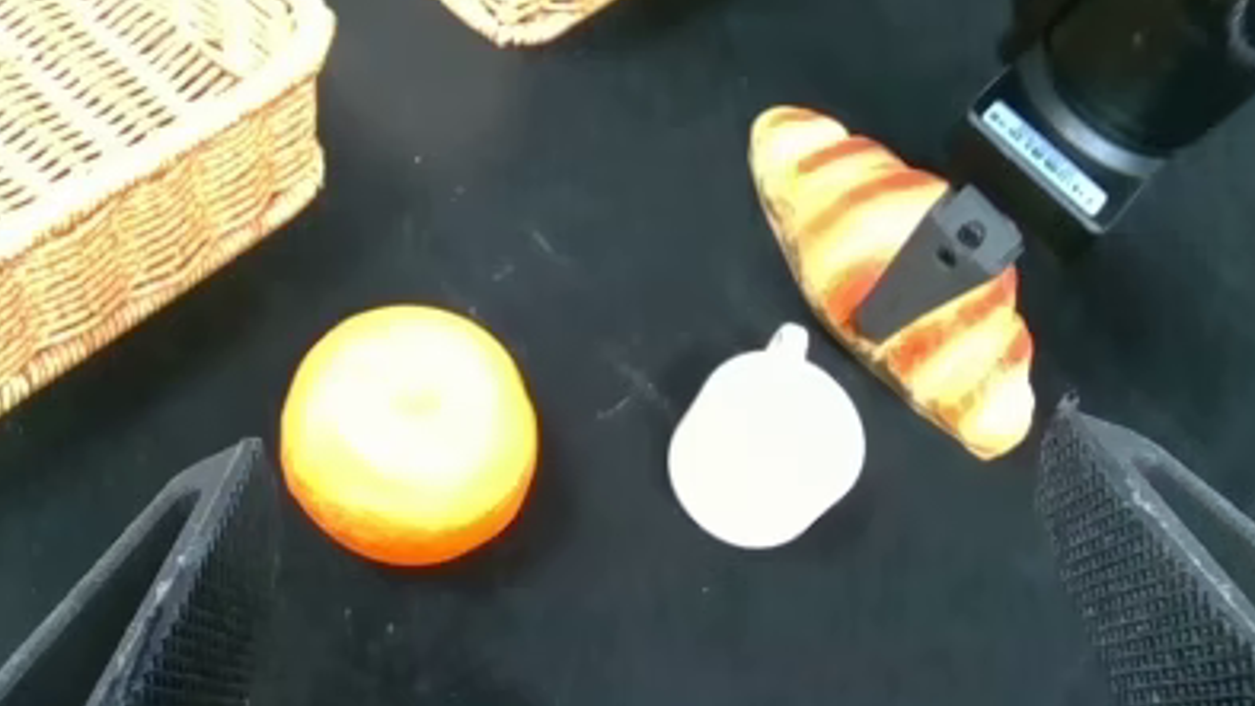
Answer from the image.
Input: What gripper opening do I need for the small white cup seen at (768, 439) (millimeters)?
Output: 61 mm
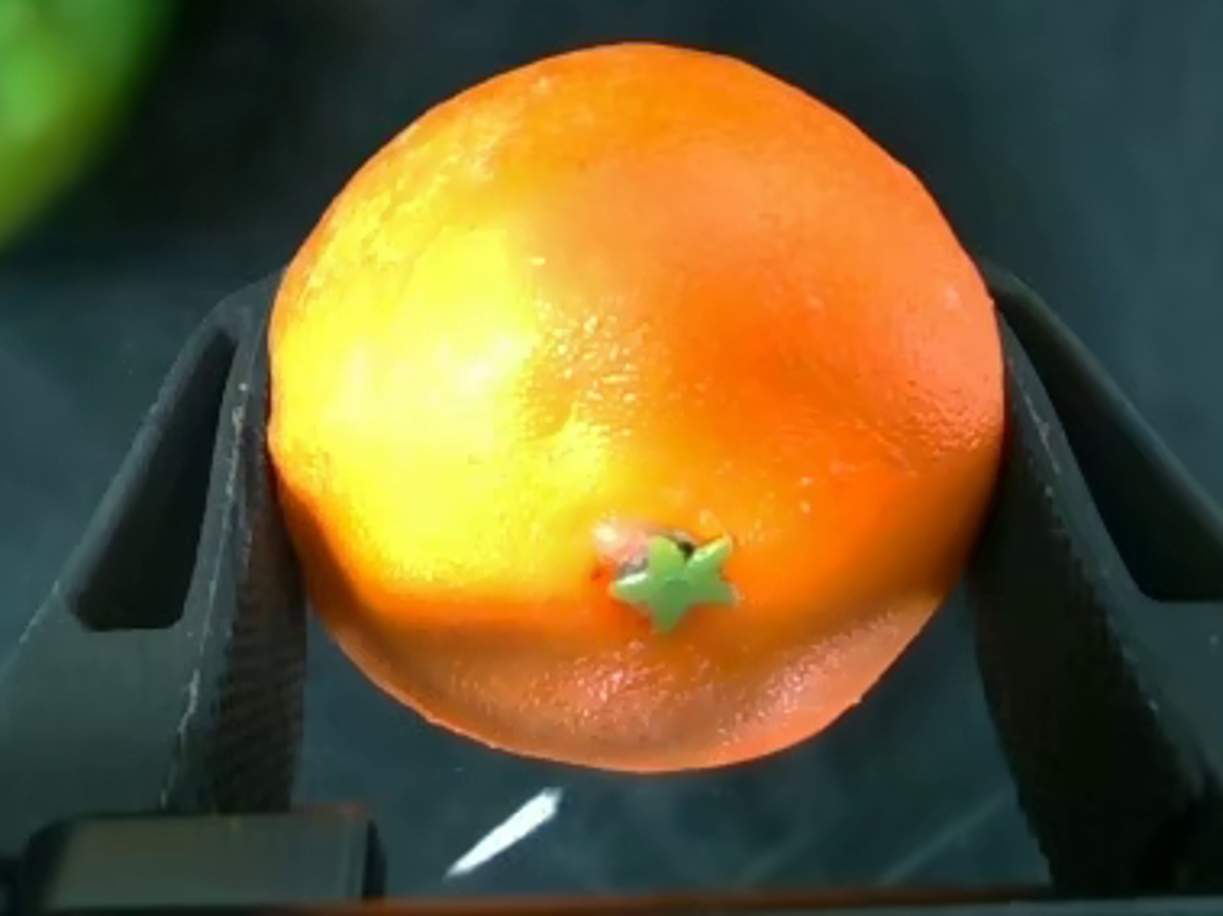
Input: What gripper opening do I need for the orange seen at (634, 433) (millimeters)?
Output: 63 mm
